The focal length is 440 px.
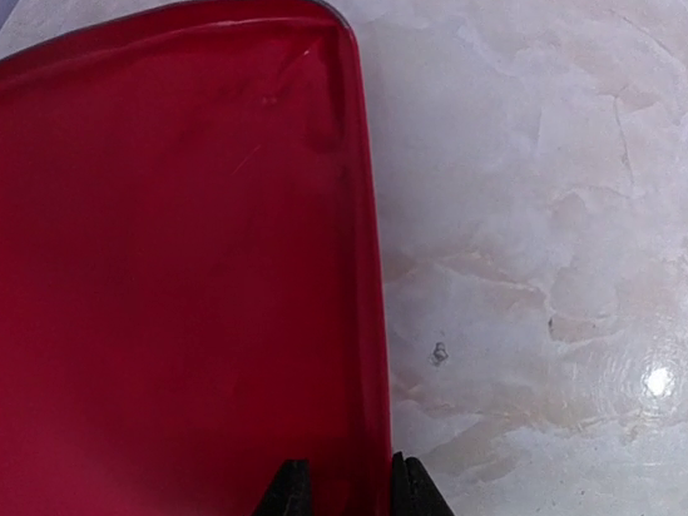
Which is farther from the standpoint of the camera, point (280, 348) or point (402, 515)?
point (280, 348)

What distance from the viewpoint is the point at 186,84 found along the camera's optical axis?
0.355 feet

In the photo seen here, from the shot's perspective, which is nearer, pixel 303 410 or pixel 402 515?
pixel 402 515

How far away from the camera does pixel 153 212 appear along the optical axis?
0.105 meters

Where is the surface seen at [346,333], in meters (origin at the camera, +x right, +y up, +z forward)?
(0.001, -0.017, 0.099)

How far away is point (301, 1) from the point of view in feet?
0.346

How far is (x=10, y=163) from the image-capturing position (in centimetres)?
11.1

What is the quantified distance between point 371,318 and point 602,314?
59 mm

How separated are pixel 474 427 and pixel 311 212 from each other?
0.211 feet

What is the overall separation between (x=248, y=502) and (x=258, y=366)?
3.6 cm

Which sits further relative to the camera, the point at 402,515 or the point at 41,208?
the point at 41,208

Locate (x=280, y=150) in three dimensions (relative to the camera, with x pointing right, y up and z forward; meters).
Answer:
(-0.016, 0.026, 0.105)

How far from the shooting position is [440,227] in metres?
0.103

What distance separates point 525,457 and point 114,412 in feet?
0.346

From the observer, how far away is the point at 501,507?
9.4 cm

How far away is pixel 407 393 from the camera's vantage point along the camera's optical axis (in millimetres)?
99

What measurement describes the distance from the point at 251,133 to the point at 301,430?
0.073m

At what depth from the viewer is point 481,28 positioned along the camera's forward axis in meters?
0.108

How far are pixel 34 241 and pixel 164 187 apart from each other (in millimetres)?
47

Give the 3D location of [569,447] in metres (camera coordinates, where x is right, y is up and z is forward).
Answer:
(0.057, -0.048, 0.095)

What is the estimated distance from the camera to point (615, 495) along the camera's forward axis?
92 millimetres
